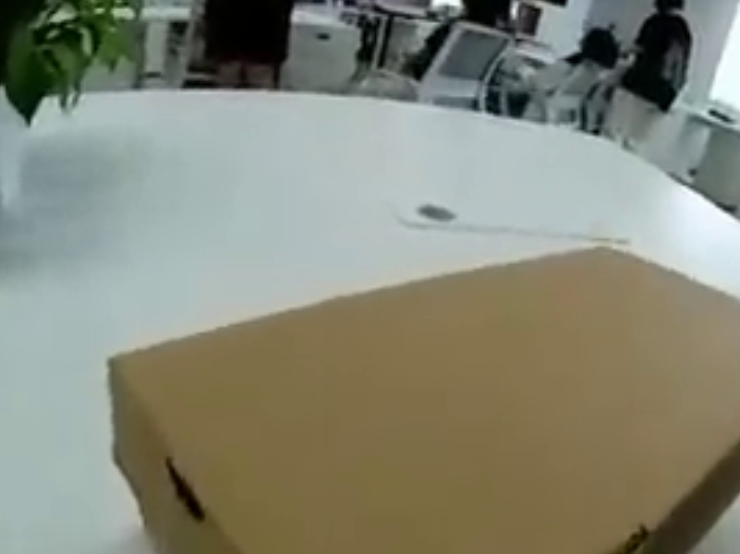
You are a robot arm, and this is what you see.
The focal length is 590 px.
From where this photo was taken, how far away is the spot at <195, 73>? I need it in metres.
The depth is 2.908 metres.
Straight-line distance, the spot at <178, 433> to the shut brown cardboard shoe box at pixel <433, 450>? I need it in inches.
Close to 2.6 inches.
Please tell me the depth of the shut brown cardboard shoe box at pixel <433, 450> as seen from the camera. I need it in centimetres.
Approximately 14.2 centimetres.
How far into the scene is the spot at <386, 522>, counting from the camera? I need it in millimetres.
Close to 119 millimetres.
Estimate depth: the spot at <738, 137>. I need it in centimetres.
The depth is 414.7 centimetres.
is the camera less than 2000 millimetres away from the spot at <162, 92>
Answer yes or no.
yes
